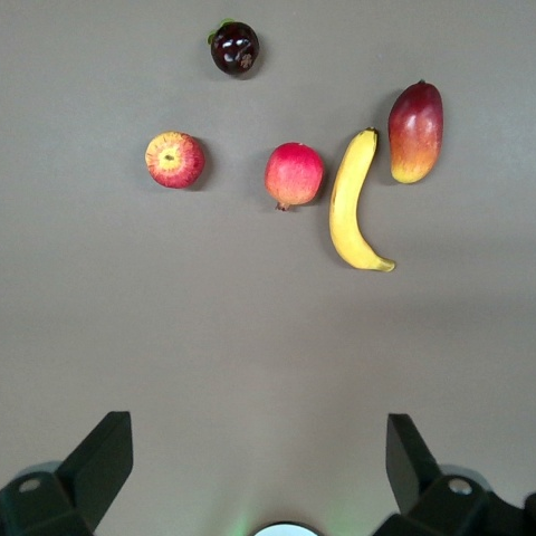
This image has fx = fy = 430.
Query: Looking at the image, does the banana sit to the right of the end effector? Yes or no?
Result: Yes.
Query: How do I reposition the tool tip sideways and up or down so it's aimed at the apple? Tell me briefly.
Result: About 13.2 cm left and 17.0 cm up.
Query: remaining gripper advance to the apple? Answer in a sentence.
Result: I'd say 39.4 cm.
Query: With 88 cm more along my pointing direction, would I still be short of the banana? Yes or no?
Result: No.
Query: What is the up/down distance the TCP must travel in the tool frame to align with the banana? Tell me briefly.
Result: A correction of 12.0 cm up.
